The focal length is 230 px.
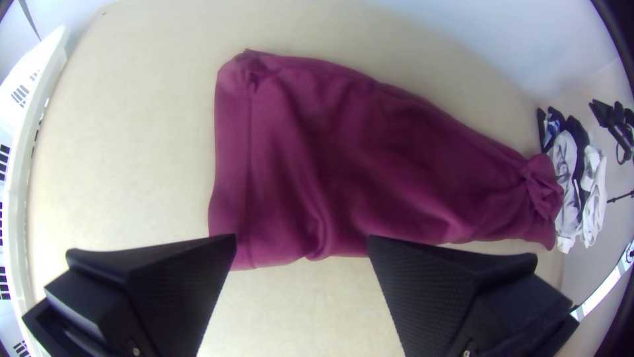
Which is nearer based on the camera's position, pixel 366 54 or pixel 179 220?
pixel 179 220

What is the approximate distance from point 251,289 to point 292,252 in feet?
0.16

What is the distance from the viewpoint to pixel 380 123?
0.528ft

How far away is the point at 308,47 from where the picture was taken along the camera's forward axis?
19.6cm

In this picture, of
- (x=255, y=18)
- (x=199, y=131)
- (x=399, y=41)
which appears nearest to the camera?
(x=199, y=131)

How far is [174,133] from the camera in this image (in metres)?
0.15

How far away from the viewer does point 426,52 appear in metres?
0.25

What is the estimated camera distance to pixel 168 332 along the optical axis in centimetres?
5.0

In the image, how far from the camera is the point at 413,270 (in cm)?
6.9

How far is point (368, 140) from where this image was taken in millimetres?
156

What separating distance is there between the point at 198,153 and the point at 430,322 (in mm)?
165

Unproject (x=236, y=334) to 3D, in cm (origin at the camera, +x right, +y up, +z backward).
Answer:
(-4.5, -10.6, -13.0)

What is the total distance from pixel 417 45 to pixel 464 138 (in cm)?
15.0

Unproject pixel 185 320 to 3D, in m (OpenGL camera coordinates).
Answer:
(-0.040, -0.048, -0.061)

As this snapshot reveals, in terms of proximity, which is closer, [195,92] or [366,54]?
[195,92]

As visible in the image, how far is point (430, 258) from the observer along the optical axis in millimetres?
61

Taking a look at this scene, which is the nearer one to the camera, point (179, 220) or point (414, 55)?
point (179, 220)

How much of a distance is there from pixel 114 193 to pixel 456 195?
0.947 feet

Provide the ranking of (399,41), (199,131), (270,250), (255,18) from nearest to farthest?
(270,250), (199,131), (255,18), (399,41)

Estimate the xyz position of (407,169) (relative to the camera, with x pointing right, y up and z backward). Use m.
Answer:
(0.080, 0.010, -0.157)

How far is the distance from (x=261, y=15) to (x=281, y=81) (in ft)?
0.39

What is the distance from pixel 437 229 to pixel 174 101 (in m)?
0.23

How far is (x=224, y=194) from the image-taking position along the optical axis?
12.8 cm
